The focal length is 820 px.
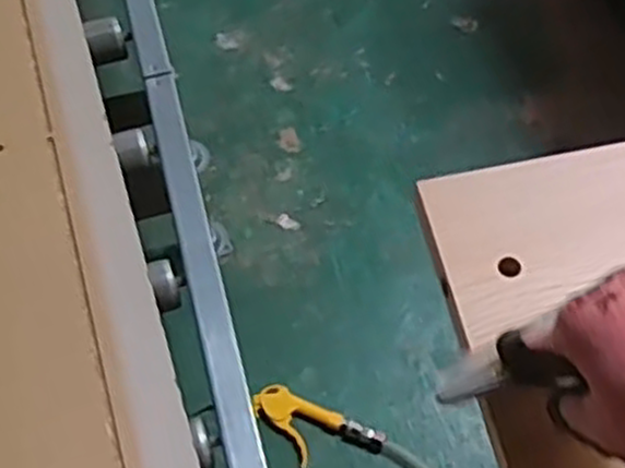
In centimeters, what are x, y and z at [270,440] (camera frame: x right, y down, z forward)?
(-5.8, 28.5, 113.5)

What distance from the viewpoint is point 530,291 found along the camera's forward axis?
406mm

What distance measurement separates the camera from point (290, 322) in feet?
4.19

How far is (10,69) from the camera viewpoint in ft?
3.44

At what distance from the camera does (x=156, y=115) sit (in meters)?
1.05

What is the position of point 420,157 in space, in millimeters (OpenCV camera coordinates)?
(184, -130, 1406)

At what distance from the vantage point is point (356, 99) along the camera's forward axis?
146.7 centimetres

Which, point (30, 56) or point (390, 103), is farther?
point (390, 103)

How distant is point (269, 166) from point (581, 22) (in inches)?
24.73

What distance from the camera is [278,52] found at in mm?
1536

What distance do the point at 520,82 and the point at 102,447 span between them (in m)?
1.02

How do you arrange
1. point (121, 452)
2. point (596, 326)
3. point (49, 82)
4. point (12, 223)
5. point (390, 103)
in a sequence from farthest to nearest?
point (390, 103)
point (49, 82)
point (12, 223)
point (121, 452)
point (596, 326)

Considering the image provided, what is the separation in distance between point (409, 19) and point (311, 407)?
0.77 m

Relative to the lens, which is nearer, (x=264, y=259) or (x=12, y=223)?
(x=12, y=223)

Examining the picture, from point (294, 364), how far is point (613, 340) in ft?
3.26

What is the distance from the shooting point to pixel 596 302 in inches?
11.54

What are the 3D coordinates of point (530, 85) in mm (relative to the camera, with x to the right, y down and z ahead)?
(392, -267, 1480)

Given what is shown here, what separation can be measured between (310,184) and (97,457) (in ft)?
2.28

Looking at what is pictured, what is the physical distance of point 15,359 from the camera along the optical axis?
2.769 feet

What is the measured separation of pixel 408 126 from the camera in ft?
4.75

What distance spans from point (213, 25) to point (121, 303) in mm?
845

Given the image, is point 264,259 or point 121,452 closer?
point 121,452

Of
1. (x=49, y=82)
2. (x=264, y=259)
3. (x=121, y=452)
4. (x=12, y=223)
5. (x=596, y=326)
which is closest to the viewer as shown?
(x=596, y=326)
